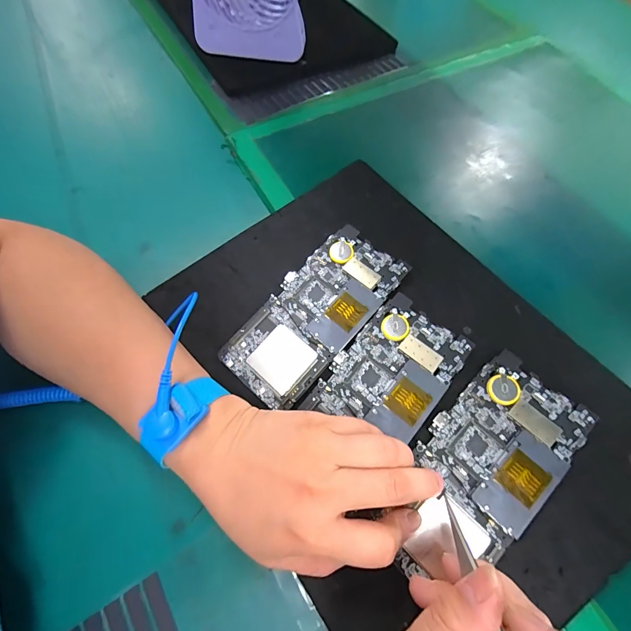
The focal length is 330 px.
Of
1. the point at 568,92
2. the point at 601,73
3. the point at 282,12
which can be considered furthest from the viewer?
the point at 601,73

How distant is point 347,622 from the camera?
0.663 ft

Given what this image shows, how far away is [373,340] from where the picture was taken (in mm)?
254

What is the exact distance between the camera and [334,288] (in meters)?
0.274

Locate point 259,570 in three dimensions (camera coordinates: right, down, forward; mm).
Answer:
(-37, 169, 221)

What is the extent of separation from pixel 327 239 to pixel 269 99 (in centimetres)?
24.1

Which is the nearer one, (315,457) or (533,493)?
(315,457)

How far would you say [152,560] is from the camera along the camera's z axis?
0.220m

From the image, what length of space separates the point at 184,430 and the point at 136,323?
0.289ft

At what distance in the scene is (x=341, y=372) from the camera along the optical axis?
248 mm

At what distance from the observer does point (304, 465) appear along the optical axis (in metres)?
0.183

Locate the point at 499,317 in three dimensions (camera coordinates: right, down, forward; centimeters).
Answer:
(14.3, 0.1, 25.9)

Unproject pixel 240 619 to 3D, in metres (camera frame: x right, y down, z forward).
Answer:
(-0.047, 0.189, 0.208)

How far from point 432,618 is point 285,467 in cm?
9.2

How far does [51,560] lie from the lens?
22.2 centimetres

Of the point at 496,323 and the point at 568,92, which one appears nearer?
the point at 496,323

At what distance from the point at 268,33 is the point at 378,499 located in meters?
0.492

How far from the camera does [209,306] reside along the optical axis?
0.929 ft

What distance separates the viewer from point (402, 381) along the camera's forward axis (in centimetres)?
23.9

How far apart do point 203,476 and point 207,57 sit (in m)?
0.505

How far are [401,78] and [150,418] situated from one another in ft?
1.523

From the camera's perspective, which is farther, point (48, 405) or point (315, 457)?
point (48, 405)

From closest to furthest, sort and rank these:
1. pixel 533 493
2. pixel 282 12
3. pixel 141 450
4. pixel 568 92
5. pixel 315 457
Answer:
pixel 315 457, pixel 533 493, pixel 141 450, pixel 282 12, pixel 568 92
